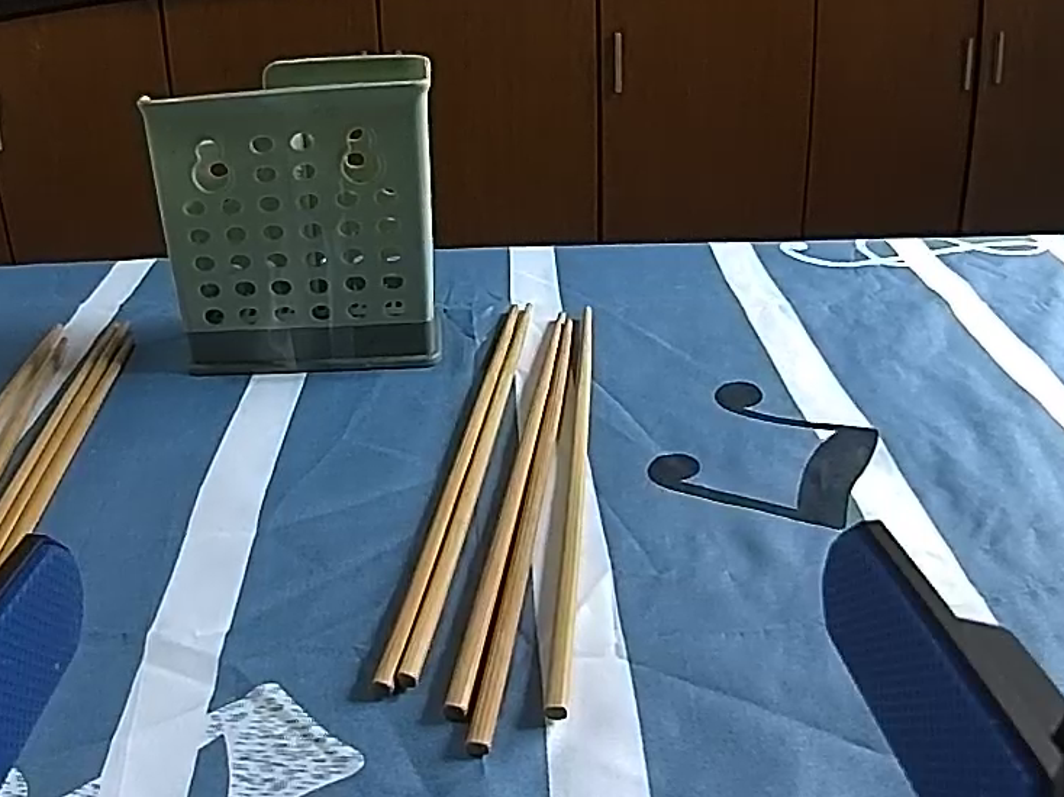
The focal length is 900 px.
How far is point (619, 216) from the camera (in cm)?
169.8
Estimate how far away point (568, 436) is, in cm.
39.1
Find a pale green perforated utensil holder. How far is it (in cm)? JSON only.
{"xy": [299, 186], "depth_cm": 41.4}
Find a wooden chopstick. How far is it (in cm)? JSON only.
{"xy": [452, 513], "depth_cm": 33.9}
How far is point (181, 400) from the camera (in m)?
0.434
